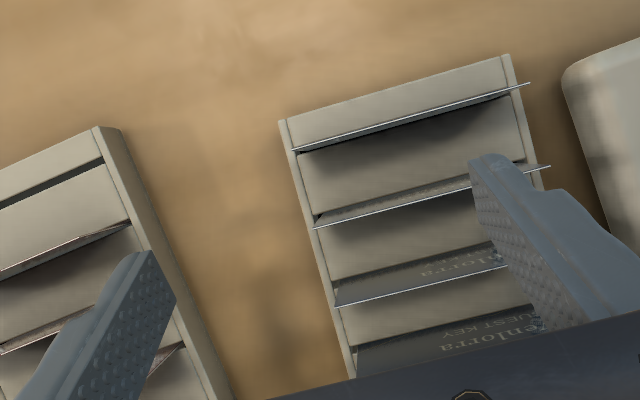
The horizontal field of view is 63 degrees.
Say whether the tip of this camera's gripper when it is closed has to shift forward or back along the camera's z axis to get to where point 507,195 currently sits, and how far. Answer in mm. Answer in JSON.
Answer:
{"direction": "back", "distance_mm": 33}

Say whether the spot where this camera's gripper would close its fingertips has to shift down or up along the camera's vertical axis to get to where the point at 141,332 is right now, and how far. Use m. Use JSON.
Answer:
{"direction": "down", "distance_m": 0.025}

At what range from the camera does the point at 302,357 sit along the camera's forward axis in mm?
254

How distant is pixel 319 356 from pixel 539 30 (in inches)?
7.12

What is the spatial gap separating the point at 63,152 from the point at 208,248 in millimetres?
78

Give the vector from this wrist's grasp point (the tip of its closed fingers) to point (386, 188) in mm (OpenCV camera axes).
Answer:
(30, -15, 66)

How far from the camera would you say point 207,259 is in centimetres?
25.4

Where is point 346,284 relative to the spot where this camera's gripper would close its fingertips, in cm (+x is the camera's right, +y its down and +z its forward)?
(1.3, 2.5, 6.4)

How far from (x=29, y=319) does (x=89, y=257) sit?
4.2 cm

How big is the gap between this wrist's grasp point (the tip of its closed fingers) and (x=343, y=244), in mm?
71

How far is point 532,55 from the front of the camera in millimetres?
233

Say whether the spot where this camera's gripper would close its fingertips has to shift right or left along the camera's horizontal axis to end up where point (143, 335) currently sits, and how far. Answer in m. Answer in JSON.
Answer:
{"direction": "left", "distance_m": 0.045}

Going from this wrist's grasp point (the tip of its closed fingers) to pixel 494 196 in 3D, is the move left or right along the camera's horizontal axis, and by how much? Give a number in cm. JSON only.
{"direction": "right", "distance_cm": 4.3}

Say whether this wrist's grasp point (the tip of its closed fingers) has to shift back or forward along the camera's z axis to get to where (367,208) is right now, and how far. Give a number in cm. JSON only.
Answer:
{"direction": "forward", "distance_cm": 4.7}

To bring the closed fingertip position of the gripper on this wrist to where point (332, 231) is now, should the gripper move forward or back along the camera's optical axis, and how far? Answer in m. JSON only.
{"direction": "forward", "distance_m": 0.070}

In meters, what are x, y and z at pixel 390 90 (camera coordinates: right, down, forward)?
(0.029, -0.046, 0.218)

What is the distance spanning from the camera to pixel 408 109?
218mm

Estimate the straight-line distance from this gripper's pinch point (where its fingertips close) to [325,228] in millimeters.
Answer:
70

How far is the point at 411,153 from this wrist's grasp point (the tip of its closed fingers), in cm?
8.1

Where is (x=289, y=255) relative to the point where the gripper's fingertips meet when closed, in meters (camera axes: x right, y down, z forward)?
(-0.013, 0.016, 0.095)
